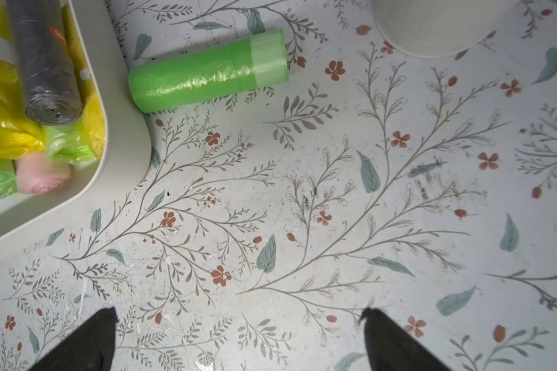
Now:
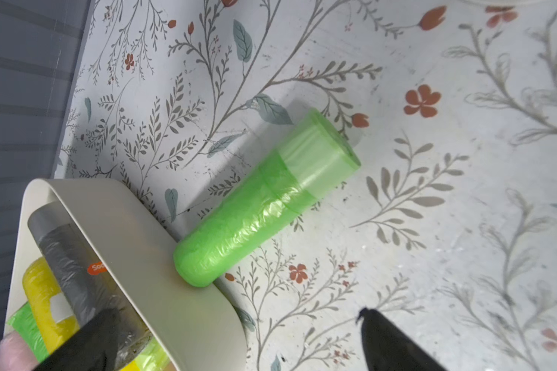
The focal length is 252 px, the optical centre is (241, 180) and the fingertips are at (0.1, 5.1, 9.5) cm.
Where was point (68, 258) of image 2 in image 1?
[35, 7]
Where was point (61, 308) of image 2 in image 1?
out of view
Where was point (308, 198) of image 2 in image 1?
[252, 82]
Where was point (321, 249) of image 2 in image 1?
[236, 128]
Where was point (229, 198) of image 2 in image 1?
[196, 54]
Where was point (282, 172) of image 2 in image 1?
[246, 51]
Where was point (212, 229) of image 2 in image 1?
[176, 65]
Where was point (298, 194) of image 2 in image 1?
[247, 74]
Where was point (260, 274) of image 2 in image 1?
[184, 129]
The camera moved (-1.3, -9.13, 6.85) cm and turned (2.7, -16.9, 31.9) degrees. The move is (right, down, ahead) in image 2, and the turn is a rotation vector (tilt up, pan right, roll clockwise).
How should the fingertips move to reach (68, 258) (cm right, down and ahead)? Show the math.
Same point in image 1: (35, 7)
Lens distortion: small, but non-square pixels can throw off triangulation
Depth ~ 20.2 cm
Right of the camera ~ -13.9 cm
Down from the camera ~ 5.9 cm
Offset = (right, down, depth) - fingertips = (-13.9, 5.9, 20.2) - (0.1, 5.1, 9.5) = (-14.0, 0.8, 10.7) cm
Between the fingers? no
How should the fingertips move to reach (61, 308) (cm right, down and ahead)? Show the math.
Same point in image 1: out of view, so can't triangulate
Depth ~ 21.9 cm
Right of the camera ~ -15.7 cm
Down from the camera ~ 10.4 cm
Offset = (right, down, depth) - fingertips = (-15.7, 10.4, 21.9) - (0.1, 5.1, 9.5) = (-15.8, 5.3, 12.4) cm
Between the fingers? no
